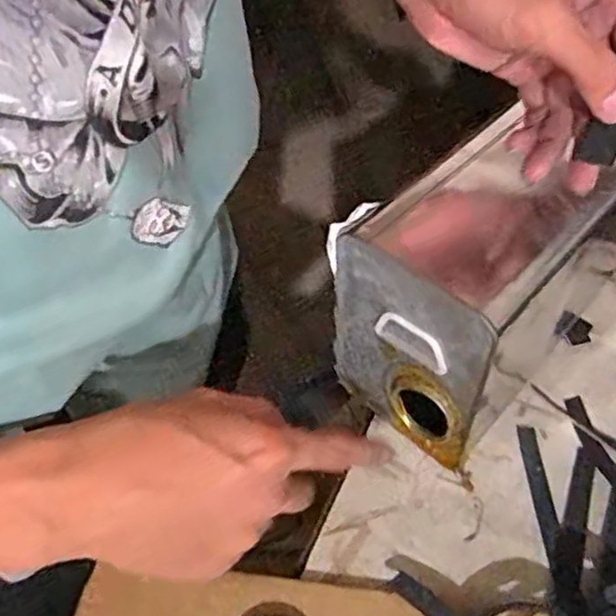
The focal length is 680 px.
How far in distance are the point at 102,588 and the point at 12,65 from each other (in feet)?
0.943

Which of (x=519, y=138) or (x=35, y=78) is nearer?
(x=35, y=78)

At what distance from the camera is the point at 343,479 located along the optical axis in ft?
1.461

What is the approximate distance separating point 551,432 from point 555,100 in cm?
23.9

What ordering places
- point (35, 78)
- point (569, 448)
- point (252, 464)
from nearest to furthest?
point (35, 78)
point (252, 464)
point (569, 448)

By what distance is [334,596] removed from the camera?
1.322 ft

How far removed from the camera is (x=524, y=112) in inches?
14.42

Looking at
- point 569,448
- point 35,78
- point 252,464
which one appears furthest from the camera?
point 569,448

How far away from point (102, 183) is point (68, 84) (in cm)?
5.0

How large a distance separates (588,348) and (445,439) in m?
0.166

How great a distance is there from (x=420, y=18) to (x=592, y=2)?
3.47 inches

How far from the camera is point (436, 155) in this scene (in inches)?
16.59

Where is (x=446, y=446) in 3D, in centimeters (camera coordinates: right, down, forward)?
(9.1, 8.9, 43.4)

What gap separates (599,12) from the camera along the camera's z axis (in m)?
0.306

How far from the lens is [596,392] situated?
0.490 meters

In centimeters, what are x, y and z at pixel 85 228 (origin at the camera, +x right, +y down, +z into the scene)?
(-9.4, -3.5, 31.1)

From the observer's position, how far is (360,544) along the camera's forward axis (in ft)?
1.402

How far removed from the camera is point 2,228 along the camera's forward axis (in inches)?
11.11

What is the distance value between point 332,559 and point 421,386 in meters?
0.117

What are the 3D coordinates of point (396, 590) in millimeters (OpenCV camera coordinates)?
(53, 163, 397)

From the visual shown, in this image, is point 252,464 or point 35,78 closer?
point 35,78

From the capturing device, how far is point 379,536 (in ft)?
1.413
